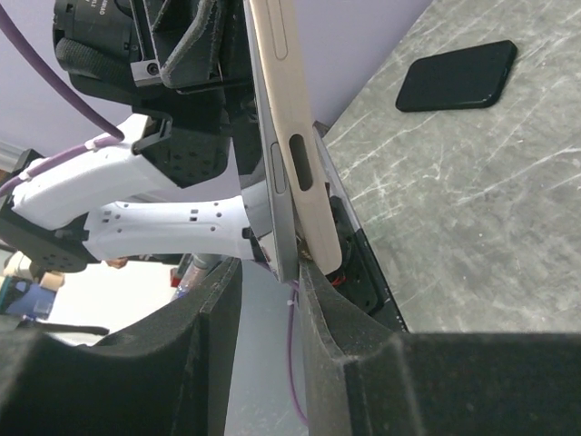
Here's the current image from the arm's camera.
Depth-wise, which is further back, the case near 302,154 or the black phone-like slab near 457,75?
the black phone-like slab
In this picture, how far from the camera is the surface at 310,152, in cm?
12.2 cm
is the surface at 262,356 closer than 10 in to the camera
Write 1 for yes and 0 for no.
0
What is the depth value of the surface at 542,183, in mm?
353 mm
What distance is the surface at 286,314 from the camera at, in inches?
23.5 in
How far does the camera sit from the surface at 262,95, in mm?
112 mm
